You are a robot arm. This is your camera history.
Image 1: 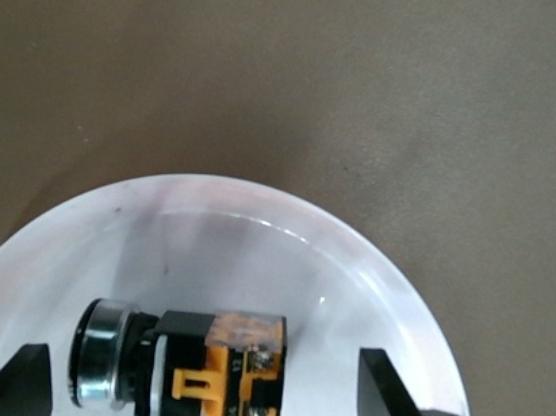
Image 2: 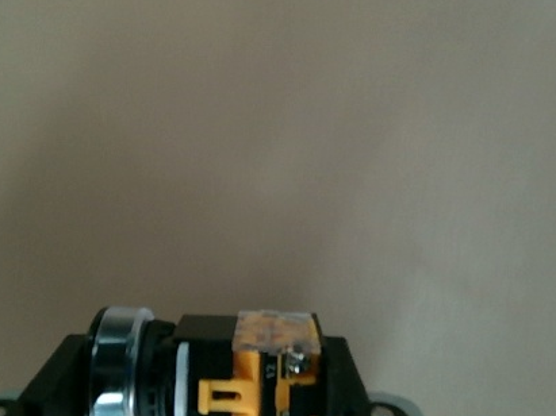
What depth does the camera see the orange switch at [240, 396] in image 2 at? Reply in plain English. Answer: Estimated at 13.4 centimetres.
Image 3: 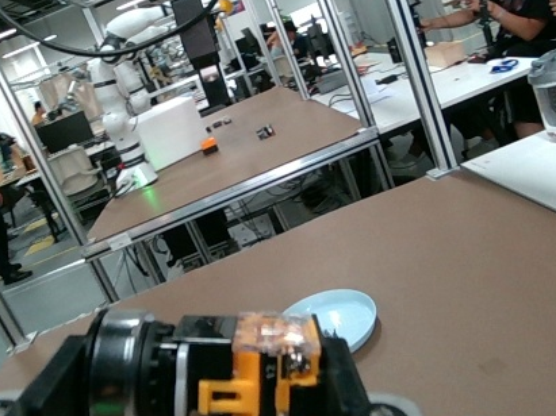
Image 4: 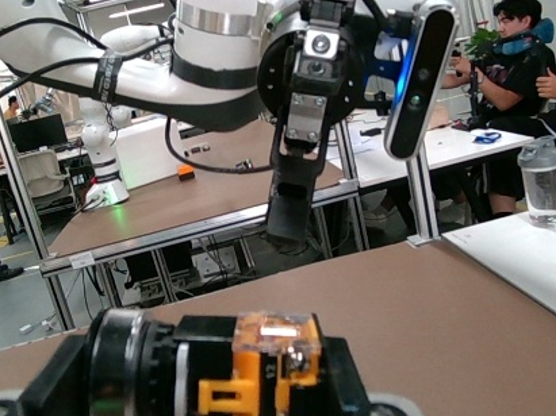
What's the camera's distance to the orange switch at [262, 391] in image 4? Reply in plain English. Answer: 13.1 centimetres, roughly.
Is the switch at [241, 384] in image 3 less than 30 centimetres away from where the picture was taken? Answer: Yes.
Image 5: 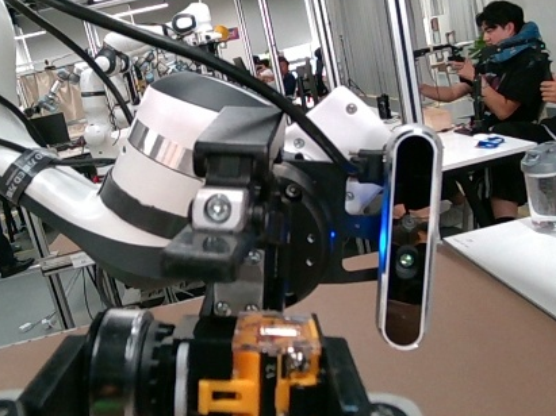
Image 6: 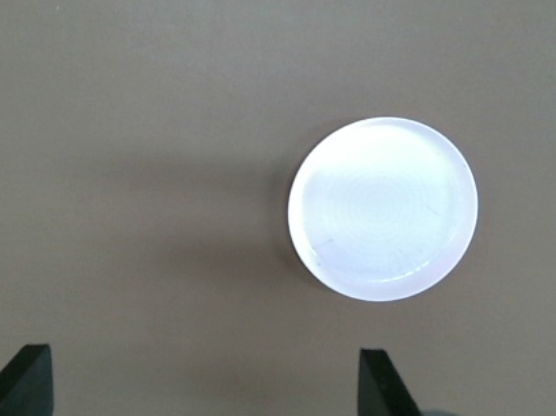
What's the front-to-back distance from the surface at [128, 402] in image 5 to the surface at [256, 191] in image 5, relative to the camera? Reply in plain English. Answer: Around 5.2 centimetres deeper.
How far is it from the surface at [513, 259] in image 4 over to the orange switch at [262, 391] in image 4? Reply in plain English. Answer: I'd say 110.9 centimetres.
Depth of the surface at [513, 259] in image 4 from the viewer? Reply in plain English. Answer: It's roughly 112.5 centimetres from the lens.
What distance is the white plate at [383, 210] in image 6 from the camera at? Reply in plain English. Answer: I'd estimate 53.5 centimetres.
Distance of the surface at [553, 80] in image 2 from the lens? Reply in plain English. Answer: Estimated at 27.3 centimetres.
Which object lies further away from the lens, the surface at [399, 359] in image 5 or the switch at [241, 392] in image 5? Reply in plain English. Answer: The surface at [399, 359] in image 5 is farther.
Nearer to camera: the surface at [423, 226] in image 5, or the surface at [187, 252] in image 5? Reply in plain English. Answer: The surface at [187, 252] in image 5, it seems.
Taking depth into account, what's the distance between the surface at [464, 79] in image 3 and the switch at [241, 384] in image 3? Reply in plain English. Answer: Looks like 222.6 centimetres.
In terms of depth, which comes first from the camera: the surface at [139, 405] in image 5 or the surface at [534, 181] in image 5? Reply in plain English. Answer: Should be the surface at [139, 405] in image 5.
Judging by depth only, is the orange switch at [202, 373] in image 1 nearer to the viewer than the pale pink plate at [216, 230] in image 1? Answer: Yes.
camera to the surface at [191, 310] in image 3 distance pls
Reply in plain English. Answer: About 114.5 centimetres.
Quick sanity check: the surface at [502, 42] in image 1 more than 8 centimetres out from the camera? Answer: Yes.
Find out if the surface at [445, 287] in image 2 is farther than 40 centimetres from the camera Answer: No.
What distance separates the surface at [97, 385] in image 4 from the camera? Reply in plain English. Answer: The surface at [97, 385] in image 4 sits about 13.3 centimetres away.
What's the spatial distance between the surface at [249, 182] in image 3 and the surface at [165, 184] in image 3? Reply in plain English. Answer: Somewhere around 61.8 centimetres.
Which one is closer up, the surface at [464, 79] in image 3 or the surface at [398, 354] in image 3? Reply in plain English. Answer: It looks like the surface at [398, 354] in image 3 is nearer.
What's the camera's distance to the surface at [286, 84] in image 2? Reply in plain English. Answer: It's 28.7 centimetres away.
